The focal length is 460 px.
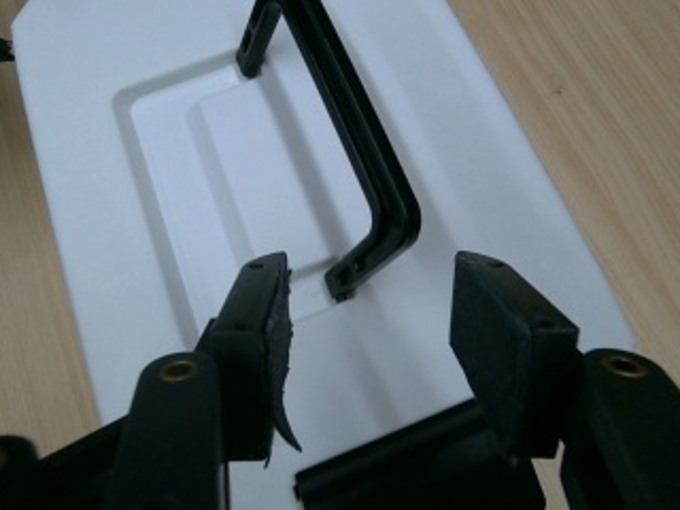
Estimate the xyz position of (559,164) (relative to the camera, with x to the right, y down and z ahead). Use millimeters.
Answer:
(155, -63, 326)

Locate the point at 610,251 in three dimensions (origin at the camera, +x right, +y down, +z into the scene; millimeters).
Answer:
(180, -2, 308)

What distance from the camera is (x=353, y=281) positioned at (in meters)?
0.144

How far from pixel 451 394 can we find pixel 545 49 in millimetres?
314

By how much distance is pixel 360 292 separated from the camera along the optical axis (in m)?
0.157

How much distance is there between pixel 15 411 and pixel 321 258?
25.3 centimetres

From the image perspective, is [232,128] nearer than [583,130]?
Yes

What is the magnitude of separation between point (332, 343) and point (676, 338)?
25.6 centimetres

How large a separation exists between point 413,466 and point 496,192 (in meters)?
0.095

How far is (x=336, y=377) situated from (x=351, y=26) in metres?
0.135

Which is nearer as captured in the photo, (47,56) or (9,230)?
(47,56)

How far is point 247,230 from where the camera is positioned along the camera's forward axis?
16.9 centimetres

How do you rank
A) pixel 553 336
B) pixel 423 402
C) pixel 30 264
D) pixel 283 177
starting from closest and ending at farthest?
pixel 553 336, pixel 423 402, pixel 283 177, pixel 30 264

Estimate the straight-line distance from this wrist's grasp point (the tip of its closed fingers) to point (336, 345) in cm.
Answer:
4.7

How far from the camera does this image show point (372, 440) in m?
0.142

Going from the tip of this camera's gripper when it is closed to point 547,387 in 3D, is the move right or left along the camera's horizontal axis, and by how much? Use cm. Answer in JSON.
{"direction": "right", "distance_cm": 2.5}

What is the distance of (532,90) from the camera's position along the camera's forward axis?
1.126 feet

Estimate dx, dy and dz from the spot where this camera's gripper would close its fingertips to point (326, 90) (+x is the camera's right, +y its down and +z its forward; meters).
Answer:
(-0.011, -0.053, 0.018)

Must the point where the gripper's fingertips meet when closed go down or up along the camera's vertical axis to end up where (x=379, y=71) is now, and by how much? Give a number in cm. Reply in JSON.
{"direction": "up", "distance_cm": 7.7}

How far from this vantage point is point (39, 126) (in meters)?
0.181

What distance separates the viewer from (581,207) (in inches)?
12.48

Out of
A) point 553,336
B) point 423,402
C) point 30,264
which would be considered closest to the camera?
point 553,336

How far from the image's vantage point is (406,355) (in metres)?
0.149

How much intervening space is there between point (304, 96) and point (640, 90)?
0.292 m

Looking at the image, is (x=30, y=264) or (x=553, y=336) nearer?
(x=553, y=336)

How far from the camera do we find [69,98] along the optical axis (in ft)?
0.604

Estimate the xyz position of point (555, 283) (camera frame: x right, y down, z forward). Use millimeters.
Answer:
(70, 9, 151)
